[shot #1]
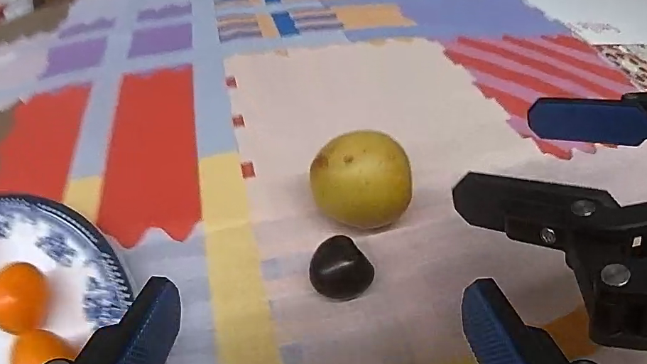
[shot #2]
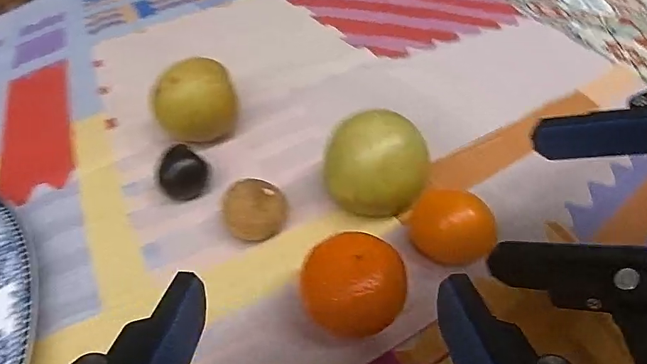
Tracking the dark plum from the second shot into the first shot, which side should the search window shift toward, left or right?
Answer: right
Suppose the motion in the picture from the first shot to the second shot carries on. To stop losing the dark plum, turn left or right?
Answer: left
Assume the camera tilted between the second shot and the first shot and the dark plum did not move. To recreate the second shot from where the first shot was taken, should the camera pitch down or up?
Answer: down
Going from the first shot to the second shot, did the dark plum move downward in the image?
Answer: no
